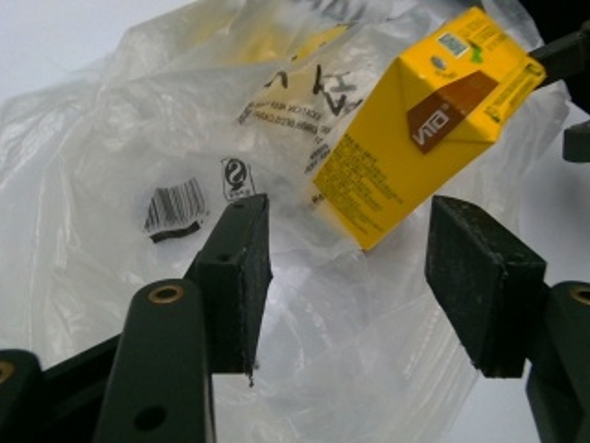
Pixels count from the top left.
1. How far apart are the spot at 271,292 and the spot at 436,419 in real space, point to point? Answer in a sentence.
The Euclidean distance from the spot at 271,292 to the spot at 436,419 measures 0.096 m.
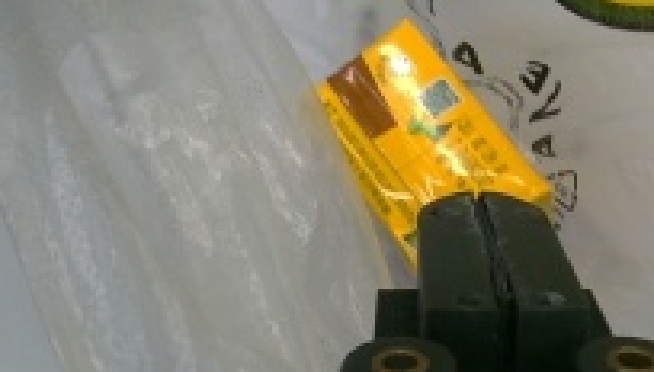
2. How far apart are the spot at 591,120 and the spot at 415,52 in real space, point to point? Answer in a sentence.
The Euclidean distance from the spot at 591,120 to the spot at 415,52 measures 0.125 m.
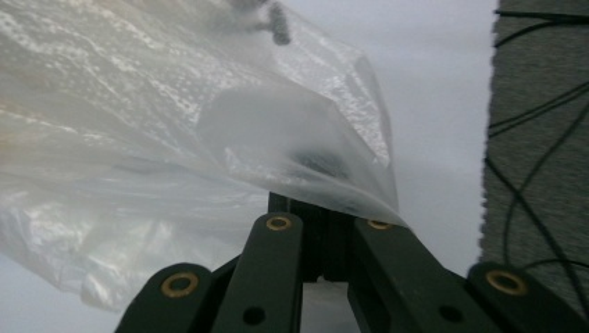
3. How far apart are the spot at 104,65 and the spot at 60,104 in real space, point to point? Answer in a sentence.
The Euclidean distance from the spot at 104,65 to the spot at 60,104 measures 0.032 m.
